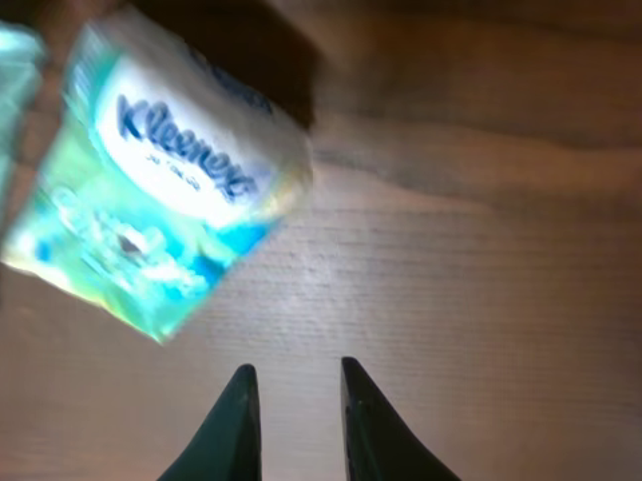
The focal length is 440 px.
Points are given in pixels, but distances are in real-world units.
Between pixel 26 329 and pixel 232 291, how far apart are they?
0.092 metres

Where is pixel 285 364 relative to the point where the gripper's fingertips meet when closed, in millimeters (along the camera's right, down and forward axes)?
(-7, 15, 77)

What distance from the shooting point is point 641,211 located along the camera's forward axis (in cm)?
12.8

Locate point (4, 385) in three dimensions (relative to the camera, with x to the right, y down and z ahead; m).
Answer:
(-0.147, 0.068, 0.190)

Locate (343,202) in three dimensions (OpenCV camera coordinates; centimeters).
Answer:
(0.6, -1.1, 12.8)

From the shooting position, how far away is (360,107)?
4.41 inches

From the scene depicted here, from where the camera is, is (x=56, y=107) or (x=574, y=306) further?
(x=574, y=306)

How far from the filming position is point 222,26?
0.101 m

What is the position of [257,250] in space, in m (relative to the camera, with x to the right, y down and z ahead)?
(-0.021, 0.003, 0.140)

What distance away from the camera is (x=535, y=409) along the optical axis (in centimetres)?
18.3

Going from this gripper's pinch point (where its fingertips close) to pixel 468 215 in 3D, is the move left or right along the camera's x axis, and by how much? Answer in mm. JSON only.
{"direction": "right", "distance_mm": 50}

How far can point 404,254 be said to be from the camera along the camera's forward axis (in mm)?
139

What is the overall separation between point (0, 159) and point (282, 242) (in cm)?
8.0

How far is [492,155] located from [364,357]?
0.290 ft

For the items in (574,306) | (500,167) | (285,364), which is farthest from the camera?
(285,364)

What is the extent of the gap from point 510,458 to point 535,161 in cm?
15.1

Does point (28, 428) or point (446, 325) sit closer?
point (446, 325)

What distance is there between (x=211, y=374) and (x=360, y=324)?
6.8 cm

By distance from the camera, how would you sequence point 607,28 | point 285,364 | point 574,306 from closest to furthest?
point 607,28, point 574,306, point 285,364

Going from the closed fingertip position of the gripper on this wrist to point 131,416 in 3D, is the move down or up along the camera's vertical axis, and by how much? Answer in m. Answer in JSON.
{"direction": "down", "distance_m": 0.049}

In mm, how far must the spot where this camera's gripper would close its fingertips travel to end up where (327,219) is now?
56

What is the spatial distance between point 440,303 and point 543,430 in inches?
3.54

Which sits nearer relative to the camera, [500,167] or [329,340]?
[500,167]

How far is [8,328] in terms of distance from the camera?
0.167 meters

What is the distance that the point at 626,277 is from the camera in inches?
5.59

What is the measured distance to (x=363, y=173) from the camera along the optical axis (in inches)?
4.83

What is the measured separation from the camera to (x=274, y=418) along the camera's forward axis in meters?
0.195
